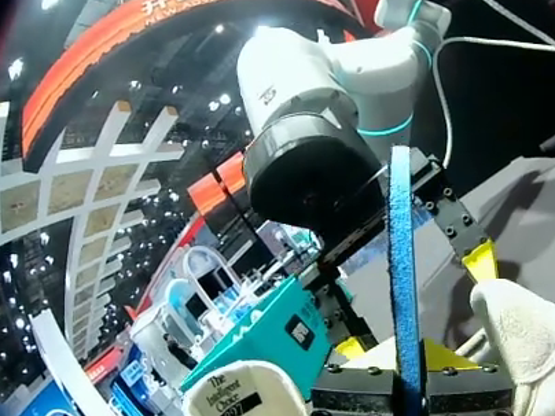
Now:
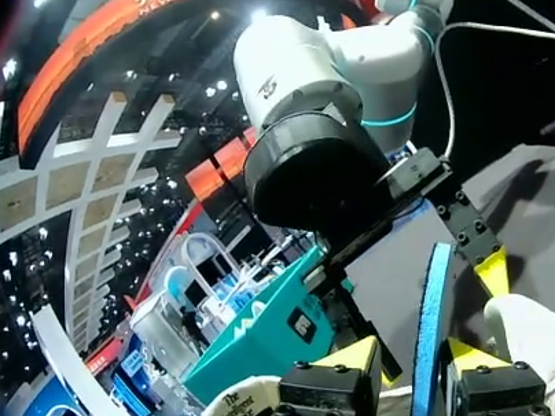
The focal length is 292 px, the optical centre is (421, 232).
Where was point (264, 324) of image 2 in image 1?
[261, 330]
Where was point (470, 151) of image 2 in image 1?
[469, 165]
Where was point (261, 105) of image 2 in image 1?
[262, 110]
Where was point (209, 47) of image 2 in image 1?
[213, 60]
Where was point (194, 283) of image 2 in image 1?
[195, 296]
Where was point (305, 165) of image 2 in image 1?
[300, 160]
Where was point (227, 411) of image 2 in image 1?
[212, 393]
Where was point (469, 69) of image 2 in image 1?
[468, 85]
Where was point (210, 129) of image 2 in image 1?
[213, 143]
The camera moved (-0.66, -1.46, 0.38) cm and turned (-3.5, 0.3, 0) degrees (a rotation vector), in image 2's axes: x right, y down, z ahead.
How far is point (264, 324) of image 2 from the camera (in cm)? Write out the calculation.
In image 1: (261, 330)
Lens distortion: too large to triangulate
Depth ≈ 37.9 cm
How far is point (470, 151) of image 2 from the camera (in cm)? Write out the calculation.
In image 1: (469, 165)
Lens distortion: small
Corrected for the turn = (469, 165) rotated by (3.5, -0.3, 0) degrees = (468, 146)
Shift in y = 146 - 151 = -5 px, too small to triangulate
Depth ≈ 213.9 cm
